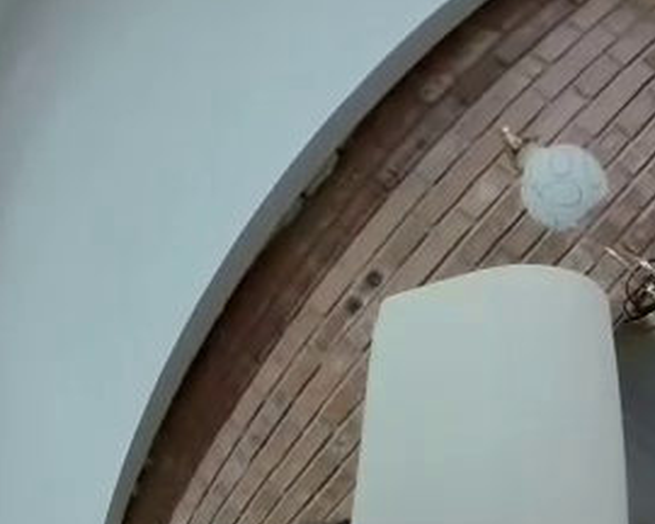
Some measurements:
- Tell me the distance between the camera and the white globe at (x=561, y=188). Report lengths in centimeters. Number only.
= 43.8
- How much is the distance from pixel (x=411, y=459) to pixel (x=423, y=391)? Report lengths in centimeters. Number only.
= 1.5
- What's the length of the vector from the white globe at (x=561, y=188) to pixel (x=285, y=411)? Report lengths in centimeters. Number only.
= 73.0
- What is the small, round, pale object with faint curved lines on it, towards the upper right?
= A white globe, perhaps an ornament or bulb
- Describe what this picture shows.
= A tilted view shows a brown surface of brick-like strips with a small pale globe on the right, a large smooth whitish shape in front, and a broad pale curved edge on the left.
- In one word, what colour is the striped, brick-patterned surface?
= Brown
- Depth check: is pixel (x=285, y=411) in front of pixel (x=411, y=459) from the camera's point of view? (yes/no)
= no
